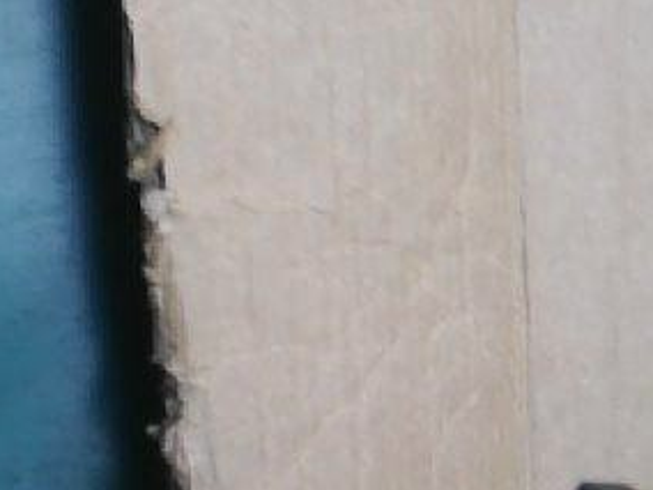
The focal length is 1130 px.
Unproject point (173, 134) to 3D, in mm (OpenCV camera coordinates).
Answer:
(-26, -19, 195)

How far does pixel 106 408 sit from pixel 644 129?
138mm

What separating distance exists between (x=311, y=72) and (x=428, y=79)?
30 millimetres

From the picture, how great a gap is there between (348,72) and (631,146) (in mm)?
74

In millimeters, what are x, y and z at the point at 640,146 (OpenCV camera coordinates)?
(71, -22, 268)

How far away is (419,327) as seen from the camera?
0.799ft

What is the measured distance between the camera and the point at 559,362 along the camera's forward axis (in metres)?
0.26

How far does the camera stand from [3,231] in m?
0.20

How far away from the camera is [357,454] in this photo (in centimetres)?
23.5

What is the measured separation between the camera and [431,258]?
0.24 m

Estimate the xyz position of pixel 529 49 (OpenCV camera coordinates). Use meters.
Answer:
(0.044, -0.042, 0.252)

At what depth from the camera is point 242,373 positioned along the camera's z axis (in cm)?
21.1

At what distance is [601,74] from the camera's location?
261mm

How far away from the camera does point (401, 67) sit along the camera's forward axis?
238mm

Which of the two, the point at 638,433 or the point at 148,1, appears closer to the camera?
the point at 148,1

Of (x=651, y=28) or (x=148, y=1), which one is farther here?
(x=651, y=28)

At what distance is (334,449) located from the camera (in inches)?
9.08

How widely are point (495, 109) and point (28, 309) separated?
0.357 ft

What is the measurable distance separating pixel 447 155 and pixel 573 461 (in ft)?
0.26

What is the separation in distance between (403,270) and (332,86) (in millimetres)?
42
